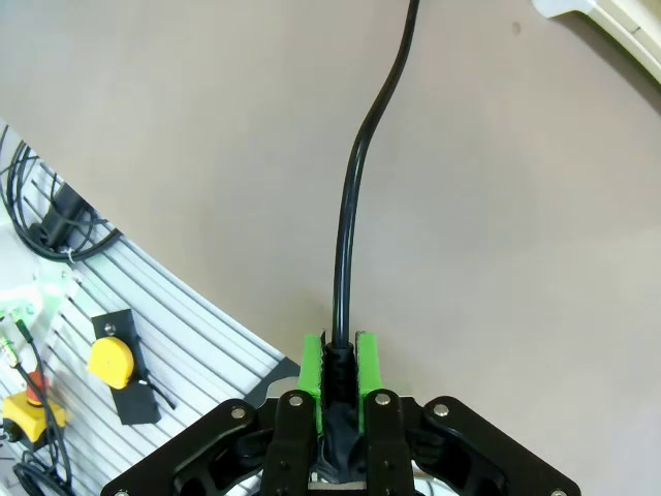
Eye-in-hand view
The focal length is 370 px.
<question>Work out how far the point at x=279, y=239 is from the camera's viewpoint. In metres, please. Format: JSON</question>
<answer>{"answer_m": 0.274}</answer>
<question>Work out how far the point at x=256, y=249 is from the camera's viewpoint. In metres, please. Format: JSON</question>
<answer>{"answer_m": 0.274}</answer>
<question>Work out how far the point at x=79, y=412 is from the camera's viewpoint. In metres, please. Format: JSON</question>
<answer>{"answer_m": 0.420}</answer>
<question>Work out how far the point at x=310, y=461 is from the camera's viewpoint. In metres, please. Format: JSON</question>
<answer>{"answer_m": 0.087}</answer>
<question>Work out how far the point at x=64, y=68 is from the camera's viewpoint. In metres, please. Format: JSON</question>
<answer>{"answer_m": 0.283}</answer>
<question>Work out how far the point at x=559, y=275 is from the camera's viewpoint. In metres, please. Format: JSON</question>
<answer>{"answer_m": 0.269}</answer>
